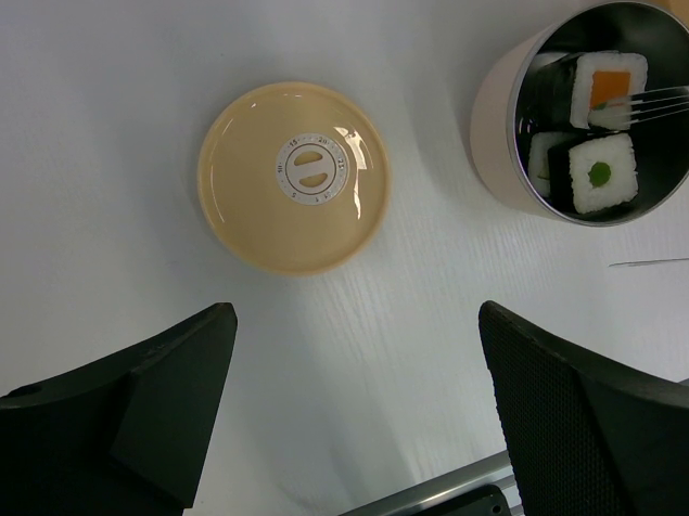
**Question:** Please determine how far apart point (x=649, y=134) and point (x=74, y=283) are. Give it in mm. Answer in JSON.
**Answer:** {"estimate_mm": 356}

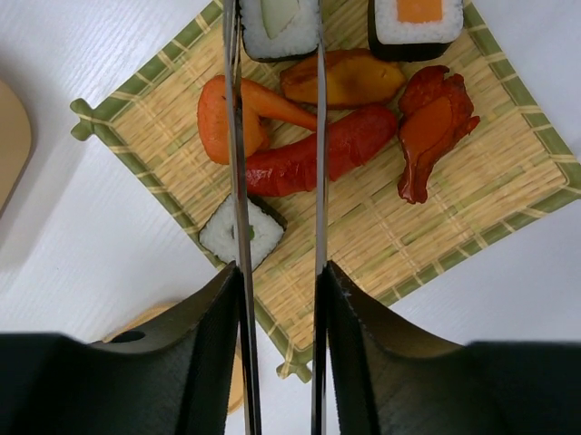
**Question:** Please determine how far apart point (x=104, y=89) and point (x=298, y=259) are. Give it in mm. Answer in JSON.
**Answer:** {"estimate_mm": 166}

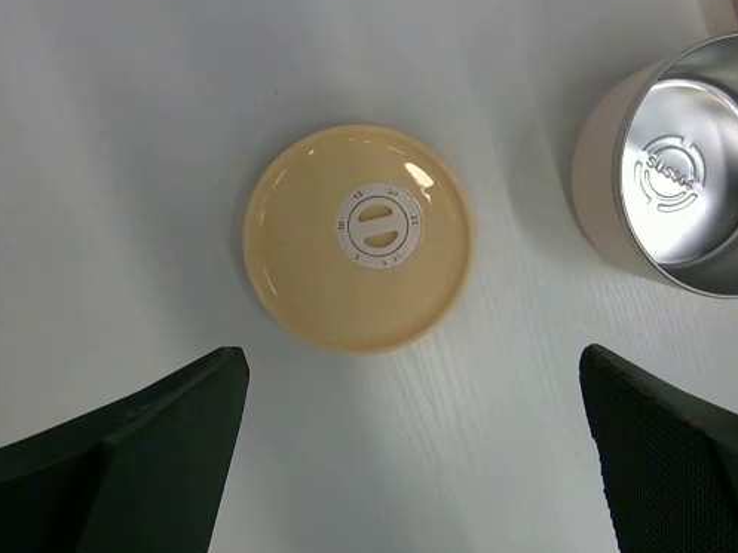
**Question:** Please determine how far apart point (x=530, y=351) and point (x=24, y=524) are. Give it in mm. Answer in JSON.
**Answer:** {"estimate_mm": 275}

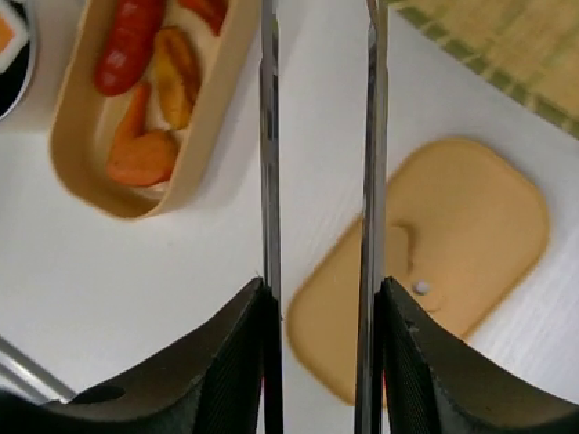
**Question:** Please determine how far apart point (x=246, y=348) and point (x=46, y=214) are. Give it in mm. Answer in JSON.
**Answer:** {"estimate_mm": 386}

